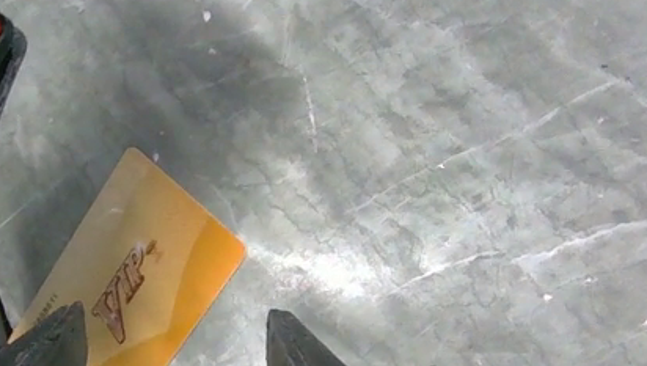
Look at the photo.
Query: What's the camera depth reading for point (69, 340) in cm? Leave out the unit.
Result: 12.1
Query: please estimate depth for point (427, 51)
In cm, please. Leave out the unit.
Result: 18.0
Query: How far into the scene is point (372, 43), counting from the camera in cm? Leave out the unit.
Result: 18.5
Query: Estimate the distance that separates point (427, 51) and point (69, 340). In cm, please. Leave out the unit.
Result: 11.2
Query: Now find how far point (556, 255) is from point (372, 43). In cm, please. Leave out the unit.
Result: 6.9
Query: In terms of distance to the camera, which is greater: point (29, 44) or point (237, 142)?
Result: point (29, 44)
